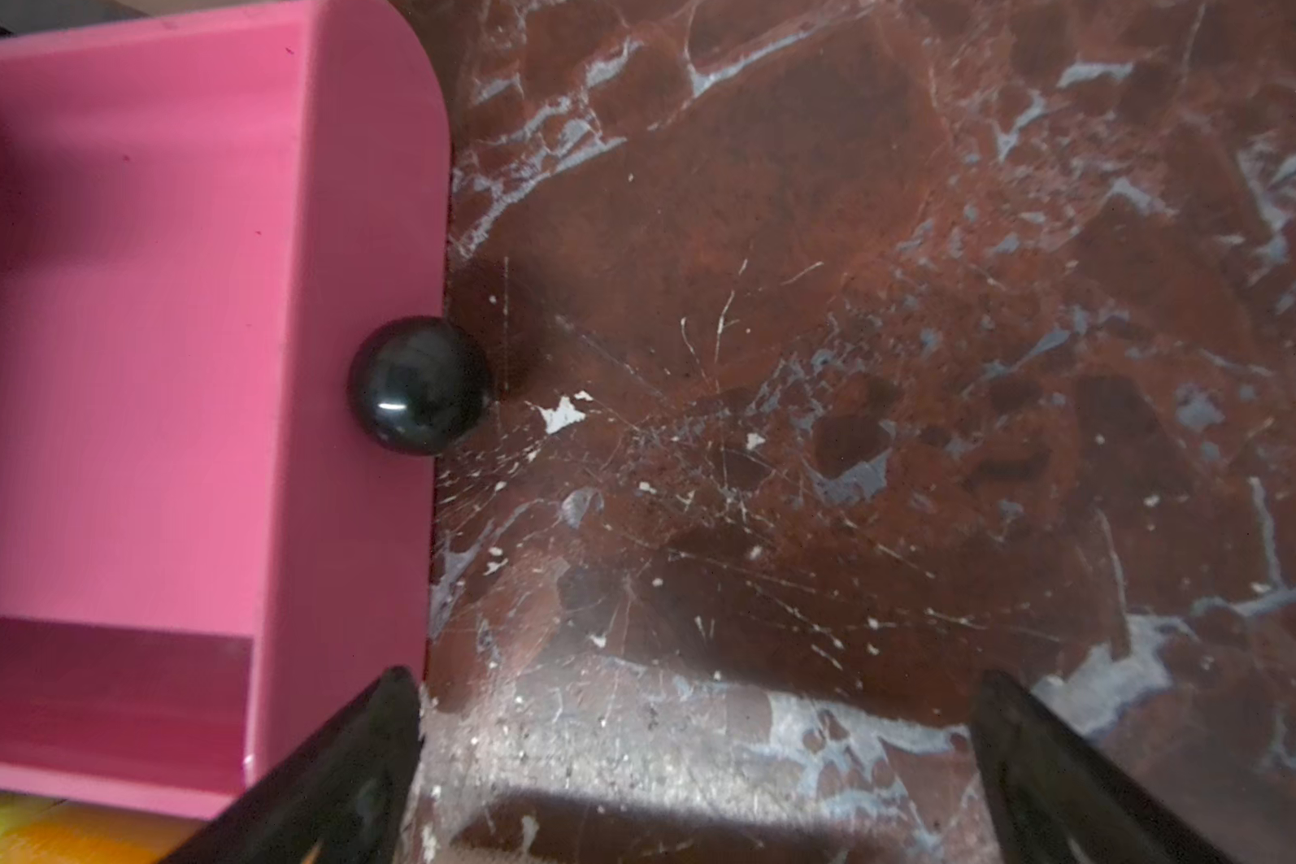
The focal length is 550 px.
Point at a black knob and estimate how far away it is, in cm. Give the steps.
Position in the image: (420, 386)
Opposite edges: (379, 330), (458, 438)
Apparent size = √((458 - 379)² + (438 - 330)²) = 134 px
Actual size ≈ 2.9 cm
Depth = focal length · actual size / apparent size = 550 · 2.9 / 134 = 11.9 cm
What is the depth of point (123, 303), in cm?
16.7
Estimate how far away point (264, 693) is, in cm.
10.5
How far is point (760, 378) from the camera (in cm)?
13.6
